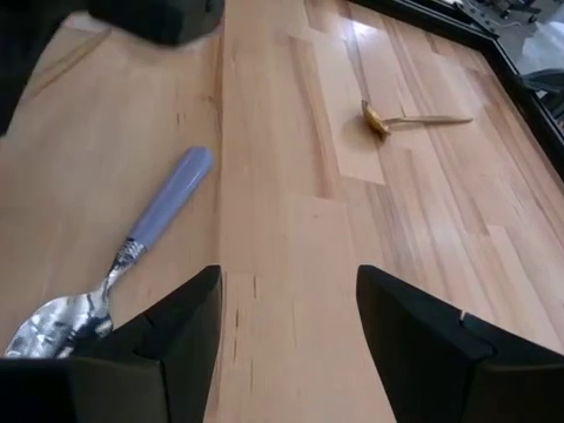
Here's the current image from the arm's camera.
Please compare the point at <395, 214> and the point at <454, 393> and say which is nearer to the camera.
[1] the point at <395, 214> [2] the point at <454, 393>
2
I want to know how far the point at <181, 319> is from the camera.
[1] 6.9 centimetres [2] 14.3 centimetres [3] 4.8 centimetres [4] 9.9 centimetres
1
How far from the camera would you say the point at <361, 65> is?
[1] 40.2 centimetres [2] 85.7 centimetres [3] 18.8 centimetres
1
